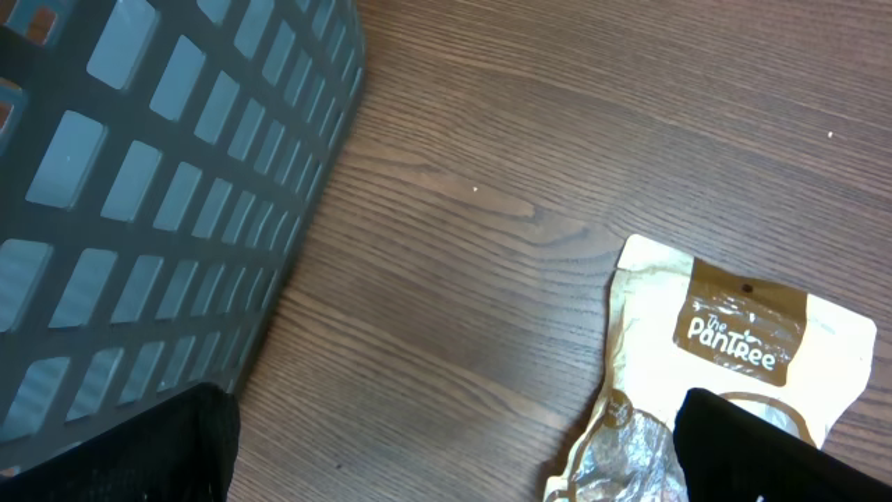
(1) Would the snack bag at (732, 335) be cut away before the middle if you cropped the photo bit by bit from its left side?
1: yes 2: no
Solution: 2
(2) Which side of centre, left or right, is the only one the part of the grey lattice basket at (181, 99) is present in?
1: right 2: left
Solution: 2
